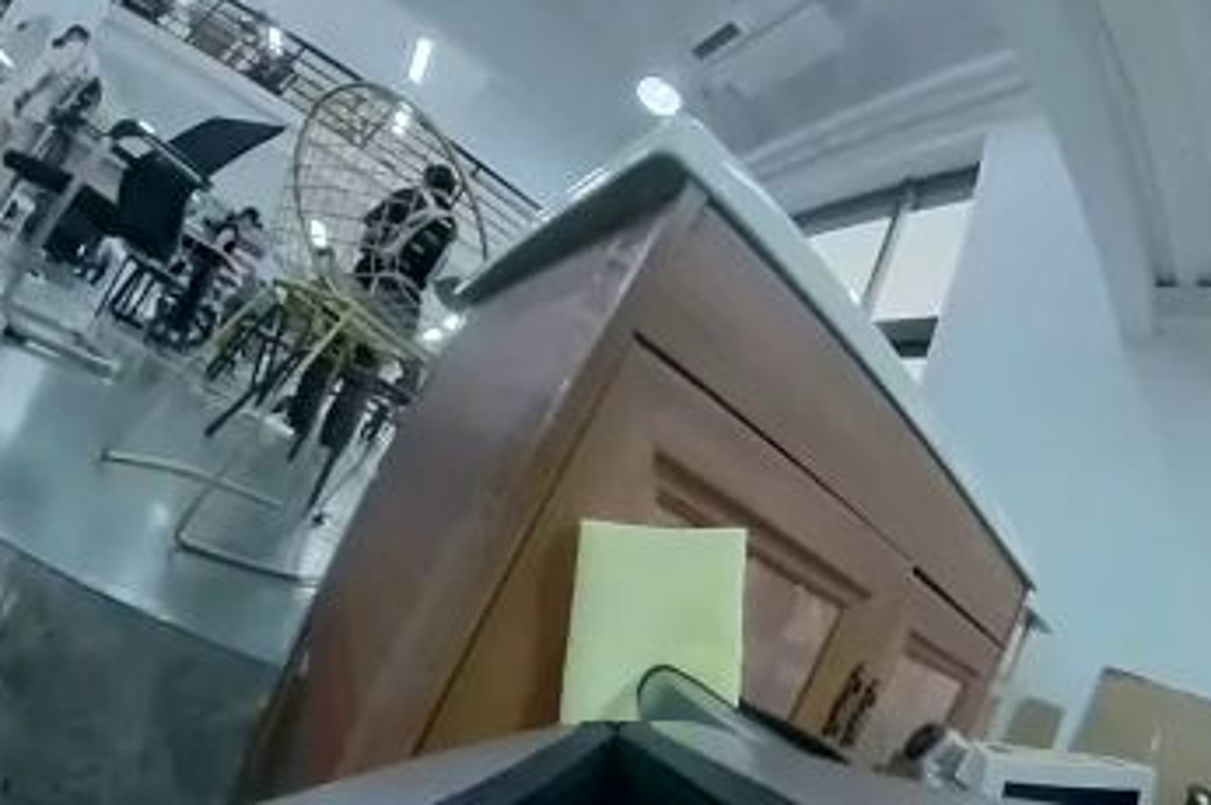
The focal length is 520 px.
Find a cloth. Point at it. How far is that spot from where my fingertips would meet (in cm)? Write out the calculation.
Where the fingertips would meet: at (644, 708), depth ≈ 11.0 cm
Cloth: at (656, 589), depth ≈ 21.2 cm
Ahead = object depth − fingertip depth = 21.2 − 11.0 = 10.2 cm
Right of the fingertips ≈ 1.2 cm
Down from the fingertips ≈ -0.3 cm
Distance = √(ahead² + right² + down²) = √(10.2² + 1.2² + (-0.3)²) = 10.3 cm
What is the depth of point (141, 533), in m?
0.553
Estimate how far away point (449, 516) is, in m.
0.234
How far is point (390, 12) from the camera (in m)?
4.644
